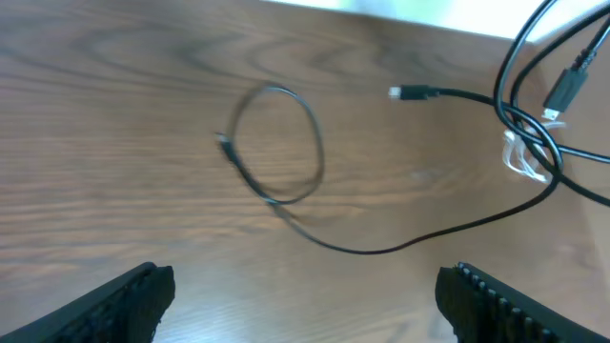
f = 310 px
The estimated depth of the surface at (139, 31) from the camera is 391 millimetres.
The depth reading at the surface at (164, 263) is 350 millimetres.
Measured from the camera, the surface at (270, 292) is 395 millimetres away.
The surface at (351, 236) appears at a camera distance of 463 millimetres.
